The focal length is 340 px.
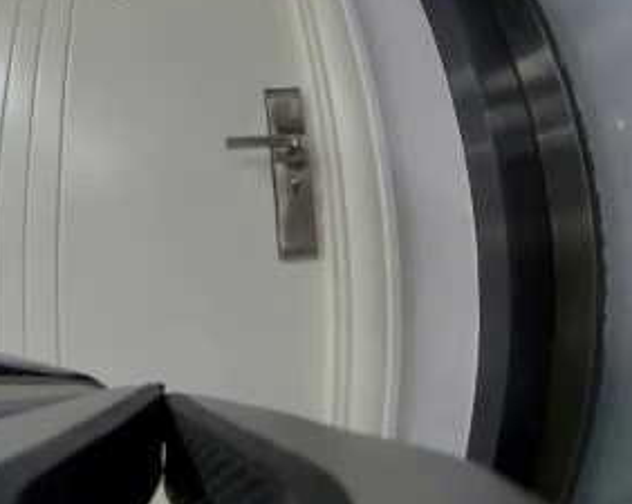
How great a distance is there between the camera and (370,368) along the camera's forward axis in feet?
2.02

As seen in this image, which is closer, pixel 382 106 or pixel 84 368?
pixel 84 368

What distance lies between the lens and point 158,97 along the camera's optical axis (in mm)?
560

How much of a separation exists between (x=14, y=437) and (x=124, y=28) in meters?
0.79

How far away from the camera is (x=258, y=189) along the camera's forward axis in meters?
0.61

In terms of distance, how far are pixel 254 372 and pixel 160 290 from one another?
8.91 inches

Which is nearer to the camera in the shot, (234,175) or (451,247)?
(234,175)

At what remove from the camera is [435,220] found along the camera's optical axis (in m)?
0.67

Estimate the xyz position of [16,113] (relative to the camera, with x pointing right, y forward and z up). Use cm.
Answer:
(-58.9, 46.5, 29.3)

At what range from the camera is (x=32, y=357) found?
47.0cm

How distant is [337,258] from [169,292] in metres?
0.30

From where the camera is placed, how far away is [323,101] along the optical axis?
0.62 m

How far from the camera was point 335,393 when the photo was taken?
2.033ft

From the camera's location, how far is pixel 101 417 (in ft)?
0.23

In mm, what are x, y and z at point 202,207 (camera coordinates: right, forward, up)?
(-197, 579, 80)

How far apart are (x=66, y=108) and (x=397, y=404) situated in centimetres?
85.7

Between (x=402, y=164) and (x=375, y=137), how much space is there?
0.245 feet

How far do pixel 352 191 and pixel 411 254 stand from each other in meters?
0.15

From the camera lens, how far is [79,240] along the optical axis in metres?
0.51

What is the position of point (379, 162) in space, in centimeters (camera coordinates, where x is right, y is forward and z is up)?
(11.7, 61.9, 15.4)
